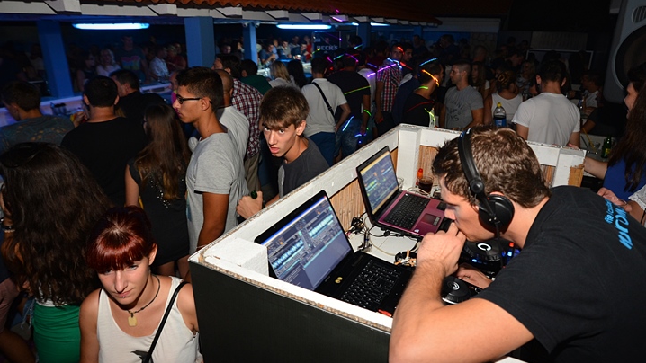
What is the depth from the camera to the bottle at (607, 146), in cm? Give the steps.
Edge pixels: (609, 136), (603, 159)
True size parallel to the image plane ≈ 21.9 cm
Size in pixels = √((609 − 603)² + (159 − 136)²) = 24 px
Focal length ≈ 380 px
Depth = focal length × true size ÷ size in pixels = 380 × 21.9 ÷ 24 = 346.8 cm
